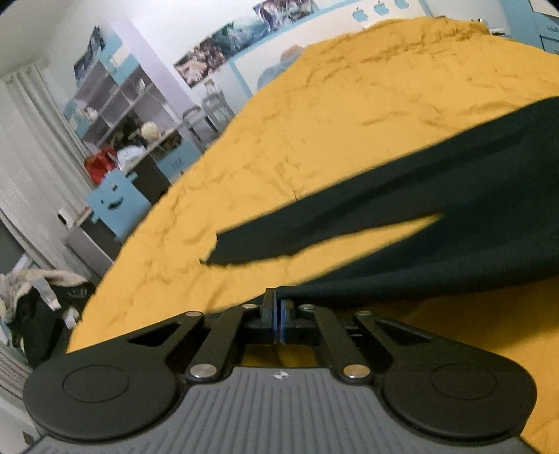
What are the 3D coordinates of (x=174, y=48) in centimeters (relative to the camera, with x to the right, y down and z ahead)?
(-89.3, -156.5, 166.4)

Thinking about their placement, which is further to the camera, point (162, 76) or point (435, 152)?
point (162, 76)

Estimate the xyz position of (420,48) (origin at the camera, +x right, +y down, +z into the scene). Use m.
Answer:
(0.653, -0.858, 0.852)

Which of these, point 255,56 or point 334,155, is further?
point 255,56

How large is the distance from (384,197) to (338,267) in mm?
132

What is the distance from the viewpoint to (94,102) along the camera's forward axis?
178.7cm

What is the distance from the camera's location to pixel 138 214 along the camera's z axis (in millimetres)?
1723

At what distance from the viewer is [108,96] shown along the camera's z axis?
175.3 centimetres

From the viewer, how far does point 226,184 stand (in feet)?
2.196

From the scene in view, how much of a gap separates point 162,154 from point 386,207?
6.948ft

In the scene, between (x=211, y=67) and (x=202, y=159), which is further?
(x=211, y=67)

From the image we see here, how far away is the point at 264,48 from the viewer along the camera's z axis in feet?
5.252

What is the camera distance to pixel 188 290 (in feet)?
1.326

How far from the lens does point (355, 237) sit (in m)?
0.312

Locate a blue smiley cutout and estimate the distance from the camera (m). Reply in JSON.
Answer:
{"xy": [111, 199], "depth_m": 1.591}

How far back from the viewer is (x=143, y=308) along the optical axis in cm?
41.7

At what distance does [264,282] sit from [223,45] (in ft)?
6.797

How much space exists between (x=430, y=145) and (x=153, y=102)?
231.8cm

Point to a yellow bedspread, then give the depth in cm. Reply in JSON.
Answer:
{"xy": [314, 115], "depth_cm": 79.3}
